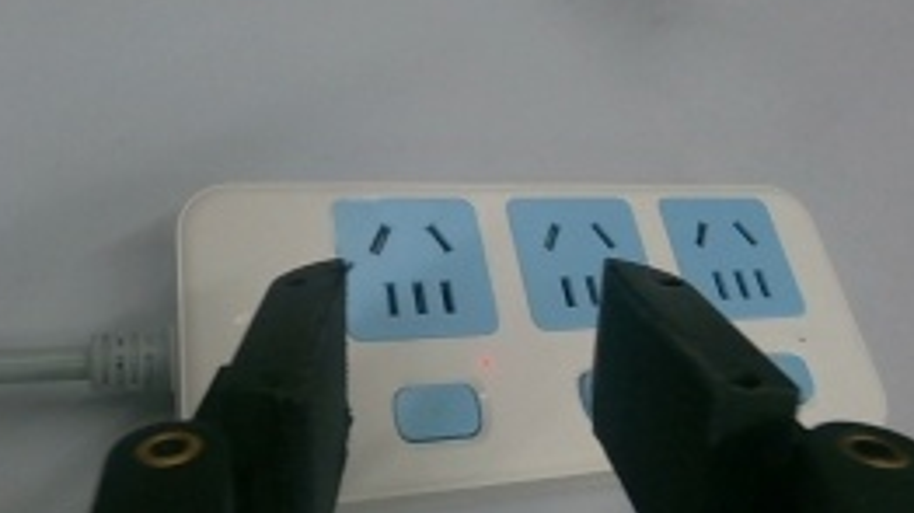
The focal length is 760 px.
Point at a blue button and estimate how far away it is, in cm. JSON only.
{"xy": [437, 410], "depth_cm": 15.5}
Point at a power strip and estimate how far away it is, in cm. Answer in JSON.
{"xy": [472, 259], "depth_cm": 17.2}
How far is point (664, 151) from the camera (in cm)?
24.3
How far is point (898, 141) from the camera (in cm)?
27.4
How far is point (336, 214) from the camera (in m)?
0.169
